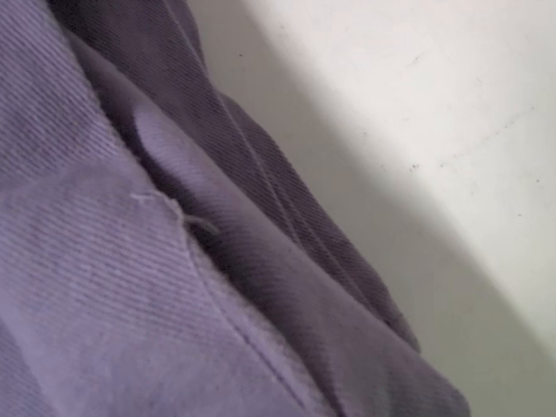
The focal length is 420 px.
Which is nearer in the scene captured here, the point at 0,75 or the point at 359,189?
the point at 0,75

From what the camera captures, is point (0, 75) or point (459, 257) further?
point (459, 257)

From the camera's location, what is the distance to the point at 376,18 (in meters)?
0.219

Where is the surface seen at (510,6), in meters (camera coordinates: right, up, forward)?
(0.129, 0.106, 0.218)

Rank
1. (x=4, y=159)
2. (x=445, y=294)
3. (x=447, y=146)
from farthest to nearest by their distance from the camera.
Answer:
(x=447, y=146), (x=445, y=294), (x=4, y=159)

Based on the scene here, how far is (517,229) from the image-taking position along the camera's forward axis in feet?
0.595

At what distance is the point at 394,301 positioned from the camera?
175 mm

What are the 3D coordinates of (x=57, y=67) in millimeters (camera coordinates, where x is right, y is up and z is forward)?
(-51, 31, 118)

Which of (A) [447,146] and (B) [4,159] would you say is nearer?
(B) [4,159]

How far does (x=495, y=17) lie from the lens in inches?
8.54

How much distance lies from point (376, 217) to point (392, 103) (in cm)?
5.6

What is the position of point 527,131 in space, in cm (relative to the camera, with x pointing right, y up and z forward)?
(12.7, 3.7, 19.6)

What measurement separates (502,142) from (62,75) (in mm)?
180

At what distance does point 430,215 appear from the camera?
18.6 centimetres

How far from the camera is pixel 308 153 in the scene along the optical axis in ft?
0.650

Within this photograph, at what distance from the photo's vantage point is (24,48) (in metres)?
0.118

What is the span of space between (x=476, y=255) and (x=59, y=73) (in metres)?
0.162

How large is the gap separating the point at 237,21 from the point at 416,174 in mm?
112

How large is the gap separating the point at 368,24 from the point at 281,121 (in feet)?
0.227

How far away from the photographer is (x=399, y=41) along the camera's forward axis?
214 millimetres

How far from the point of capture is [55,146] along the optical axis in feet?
0.374

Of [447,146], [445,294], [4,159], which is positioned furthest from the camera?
[447,146]

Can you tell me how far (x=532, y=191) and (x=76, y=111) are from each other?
0.185m
